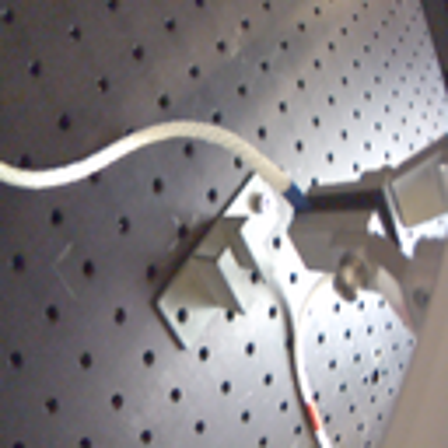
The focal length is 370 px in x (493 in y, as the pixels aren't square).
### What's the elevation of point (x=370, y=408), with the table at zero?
Its height is 0.0 centimetres.

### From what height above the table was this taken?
The camera is at 17.8 centimetres.

